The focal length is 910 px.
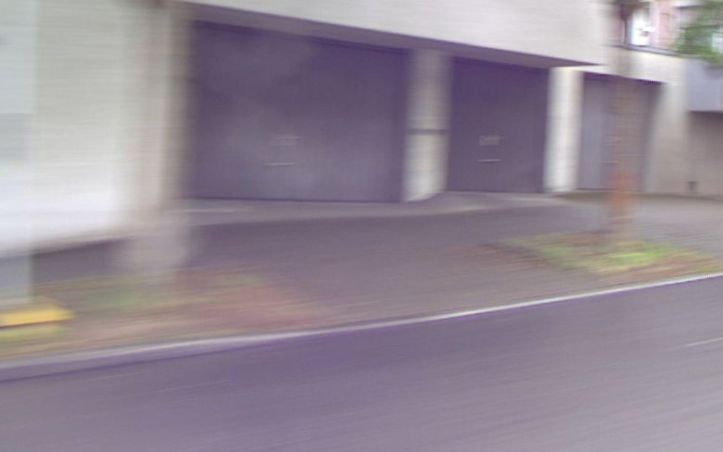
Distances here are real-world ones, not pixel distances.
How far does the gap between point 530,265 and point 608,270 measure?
81cm

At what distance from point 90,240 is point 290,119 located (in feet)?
13.4

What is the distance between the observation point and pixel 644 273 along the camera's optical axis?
9.31 m

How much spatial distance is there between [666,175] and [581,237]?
325 inches

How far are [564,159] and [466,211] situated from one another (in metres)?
4.30

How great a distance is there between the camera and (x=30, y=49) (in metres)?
10.2

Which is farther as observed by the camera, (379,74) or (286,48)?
(379,74)

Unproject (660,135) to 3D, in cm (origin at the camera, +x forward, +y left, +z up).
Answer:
(1777, -600, 174)

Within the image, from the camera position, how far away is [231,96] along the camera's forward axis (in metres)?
13.2

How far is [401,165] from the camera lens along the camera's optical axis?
14713 mm

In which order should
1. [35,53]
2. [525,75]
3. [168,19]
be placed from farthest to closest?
[525,75] → [35,53] → [168,19]

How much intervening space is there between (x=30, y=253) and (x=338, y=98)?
5444 millimetres

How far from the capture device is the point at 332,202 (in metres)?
12.8

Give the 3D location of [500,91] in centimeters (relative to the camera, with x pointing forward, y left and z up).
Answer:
(1575, -248, 227)

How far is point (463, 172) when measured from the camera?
50.9 feet

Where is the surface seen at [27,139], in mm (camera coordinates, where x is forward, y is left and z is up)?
(10333, 3690, 946)

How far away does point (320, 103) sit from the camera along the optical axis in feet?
45.5

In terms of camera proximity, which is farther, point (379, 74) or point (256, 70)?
point (379, 74)

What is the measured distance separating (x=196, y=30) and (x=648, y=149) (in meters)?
9.66

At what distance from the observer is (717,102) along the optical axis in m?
20.2

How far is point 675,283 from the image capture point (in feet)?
28.7

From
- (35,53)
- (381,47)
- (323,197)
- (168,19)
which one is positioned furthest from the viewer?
(381,47)

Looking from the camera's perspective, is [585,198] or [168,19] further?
[585,198]
